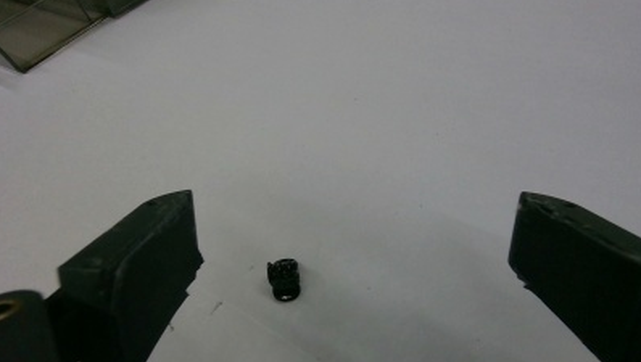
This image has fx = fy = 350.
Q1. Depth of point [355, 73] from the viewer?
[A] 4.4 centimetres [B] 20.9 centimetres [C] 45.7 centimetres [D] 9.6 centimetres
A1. B

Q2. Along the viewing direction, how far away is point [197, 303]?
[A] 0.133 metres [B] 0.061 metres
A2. A

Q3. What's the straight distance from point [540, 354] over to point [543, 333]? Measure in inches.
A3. 0.3 inches.

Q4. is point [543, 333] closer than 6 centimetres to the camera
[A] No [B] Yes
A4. A

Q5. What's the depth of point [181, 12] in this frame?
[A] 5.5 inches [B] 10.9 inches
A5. B

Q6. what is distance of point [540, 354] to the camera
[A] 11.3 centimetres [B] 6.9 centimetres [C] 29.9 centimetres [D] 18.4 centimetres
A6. A

